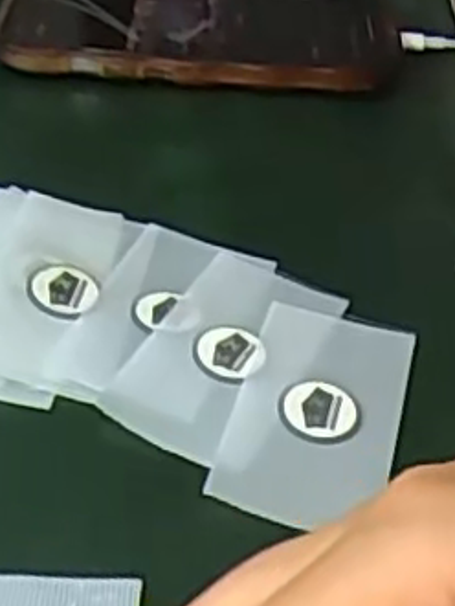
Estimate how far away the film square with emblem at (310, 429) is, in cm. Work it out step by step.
Edges: (349, 319), (280, 524)
True span ~ 5.4 cm
Span in the image = sqrt((349 - 280)**2 + (524 - 319)**2) = 216 px
Focal length ~ 1160 px
Distance = focal length * true span / span in the image = 1160 * 5.4 / 216 = 29.0 cm
